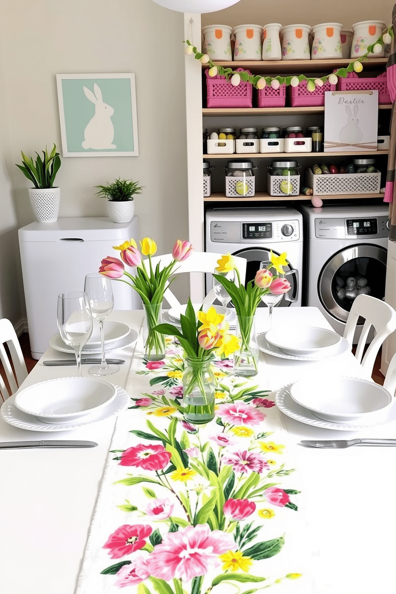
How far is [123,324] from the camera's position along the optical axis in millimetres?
1796

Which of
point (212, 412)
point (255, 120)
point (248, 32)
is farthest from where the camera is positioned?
point (255, 120)

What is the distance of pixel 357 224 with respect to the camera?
129 inches

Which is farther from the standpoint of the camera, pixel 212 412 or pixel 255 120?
pixel 255 120

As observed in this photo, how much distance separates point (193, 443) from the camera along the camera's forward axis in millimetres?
1086

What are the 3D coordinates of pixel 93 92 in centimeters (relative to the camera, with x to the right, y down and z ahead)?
(-68, -132, 365)

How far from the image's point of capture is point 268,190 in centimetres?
358

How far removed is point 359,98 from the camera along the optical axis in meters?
3.25

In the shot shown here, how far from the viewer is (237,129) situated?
374cm

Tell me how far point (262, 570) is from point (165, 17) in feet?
11.5

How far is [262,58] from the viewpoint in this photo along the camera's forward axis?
3.17 metres

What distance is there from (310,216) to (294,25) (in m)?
1.05

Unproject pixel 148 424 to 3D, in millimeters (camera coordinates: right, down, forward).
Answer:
(-102, 263, 1172)

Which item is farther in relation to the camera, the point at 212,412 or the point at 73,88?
the point at 73,88

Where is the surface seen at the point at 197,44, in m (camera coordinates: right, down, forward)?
(0.00, -1.37, 3.06)

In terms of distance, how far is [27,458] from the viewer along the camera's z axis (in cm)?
105

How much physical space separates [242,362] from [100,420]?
1.37 feet

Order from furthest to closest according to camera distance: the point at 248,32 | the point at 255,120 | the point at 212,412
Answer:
the point at 255,120 → the point at 248,32 → the point at 212,412

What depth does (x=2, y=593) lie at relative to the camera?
2.37ft

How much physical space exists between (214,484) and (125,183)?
294cm

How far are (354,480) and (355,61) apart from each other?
275 centimetres

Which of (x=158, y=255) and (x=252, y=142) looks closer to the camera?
(x=252, y=142)

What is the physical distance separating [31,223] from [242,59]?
1.68 metres
